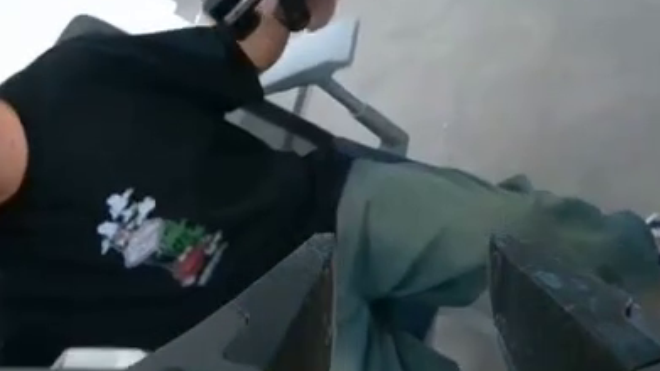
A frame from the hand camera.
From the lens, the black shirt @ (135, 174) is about 23.2 inches away.
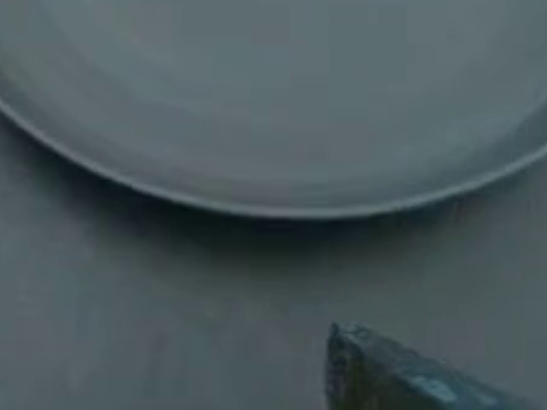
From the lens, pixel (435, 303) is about 10.1 inches away.
